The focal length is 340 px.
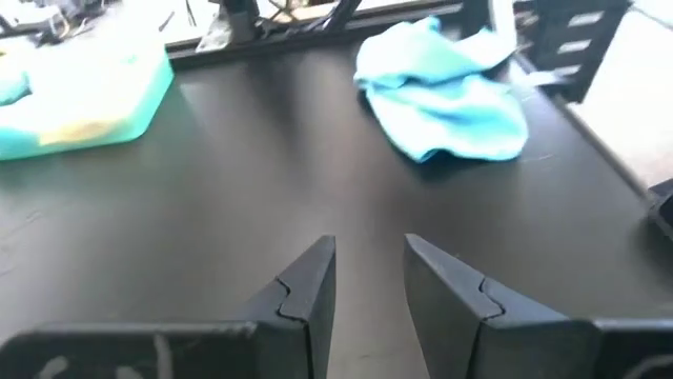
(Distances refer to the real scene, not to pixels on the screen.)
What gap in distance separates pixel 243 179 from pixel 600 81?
65.9 cm

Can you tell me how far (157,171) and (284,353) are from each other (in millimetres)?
390

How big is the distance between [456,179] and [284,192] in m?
0.162

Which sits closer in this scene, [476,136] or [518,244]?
[518,244]

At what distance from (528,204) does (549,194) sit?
2.3 cm

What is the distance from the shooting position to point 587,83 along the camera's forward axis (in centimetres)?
61.6

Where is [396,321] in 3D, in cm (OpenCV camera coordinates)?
(3.9, 8.8, 23.2)

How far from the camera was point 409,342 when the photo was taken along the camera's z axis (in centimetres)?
22.2

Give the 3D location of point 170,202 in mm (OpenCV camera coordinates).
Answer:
(-170, 11, 341)

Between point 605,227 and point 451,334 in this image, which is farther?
point 605,227

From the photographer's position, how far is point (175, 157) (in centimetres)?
39.1

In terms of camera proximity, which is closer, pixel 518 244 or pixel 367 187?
pixel 518 244

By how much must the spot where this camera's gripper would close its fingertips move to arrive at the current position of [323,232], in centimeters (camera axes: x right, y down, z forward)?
(-2.4, 1.5, 18.2)

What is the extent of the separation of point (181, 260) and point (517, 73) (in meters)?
0.426

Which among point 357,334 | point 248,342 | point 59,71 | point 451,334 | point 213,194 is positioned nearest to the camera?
point 248,342

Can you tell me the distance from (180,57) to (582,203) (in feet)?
1.862

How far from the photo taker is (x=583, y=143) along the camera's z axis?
32.1 centimetres

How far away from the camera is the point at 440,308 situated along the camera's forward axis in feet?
0.250

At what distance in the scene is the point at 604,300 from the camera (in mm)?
222

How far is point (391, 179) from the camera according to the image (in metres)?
0.323

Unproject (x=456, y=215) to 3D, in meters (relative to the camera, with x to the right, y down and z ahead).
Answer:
(0.099, 0.019, 0.285)

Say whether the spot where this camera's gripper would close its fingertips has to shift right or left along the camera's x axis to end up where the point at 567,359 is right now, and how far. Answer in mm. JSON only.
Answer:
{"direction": "right", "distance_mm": 17}

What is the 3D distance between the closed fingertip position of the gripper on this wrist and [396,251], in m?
0.166

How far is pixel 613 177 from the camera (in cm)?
29.0

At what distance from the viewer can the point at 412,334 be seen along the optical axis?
22.5cm

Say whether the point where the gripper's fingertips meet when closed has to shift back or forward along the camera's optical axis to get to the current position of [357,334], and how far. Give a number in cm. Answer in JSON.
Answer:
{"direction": "forward", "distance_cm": 12.0}

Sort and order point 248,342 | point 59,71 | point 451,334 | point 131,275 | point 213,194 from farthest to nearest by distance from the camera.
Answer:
1. point 59,71
2. point 213,194
3. point 131,275
4. point 451,334
5. point 248,342
